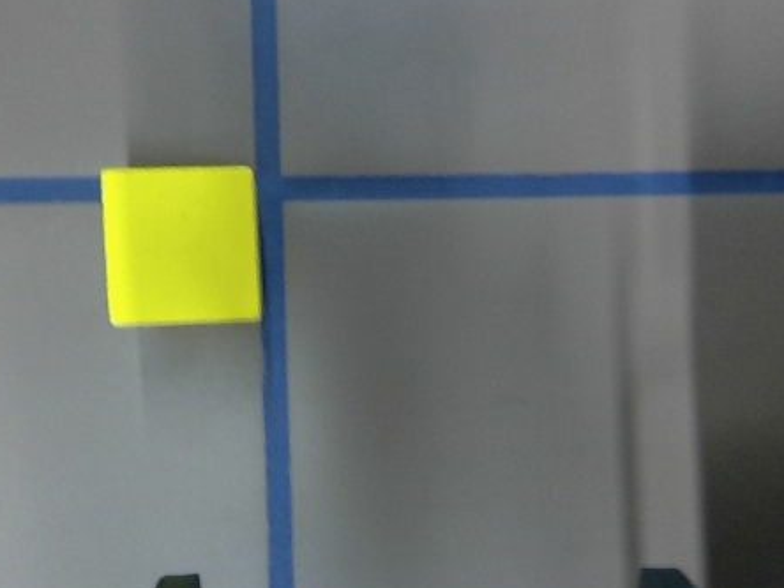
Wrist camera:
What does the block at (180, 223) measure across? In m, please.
About 0.050 m
